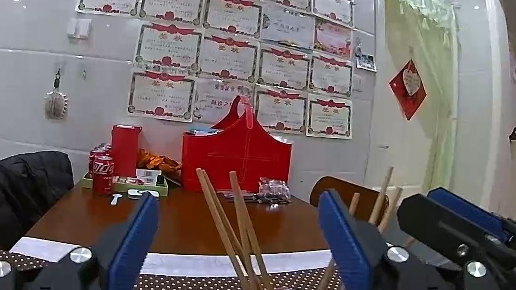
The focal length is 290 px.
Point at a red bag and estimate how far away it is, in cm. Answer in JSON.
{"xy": [235, 155], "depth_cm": 108.8}
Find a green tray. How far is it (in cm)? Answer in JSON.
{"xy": [125, 187], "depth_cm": 88.9}
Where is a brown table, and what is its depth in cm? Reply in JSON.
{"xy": [187, 222], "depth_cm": 72.0}
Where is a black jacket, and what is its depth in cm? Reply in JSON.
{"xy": [16, 198], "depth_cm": 56.5}
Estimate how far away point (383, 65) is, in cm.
156.9
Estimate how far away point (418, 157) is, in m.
1.843
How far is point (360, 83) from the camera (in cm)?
151.2
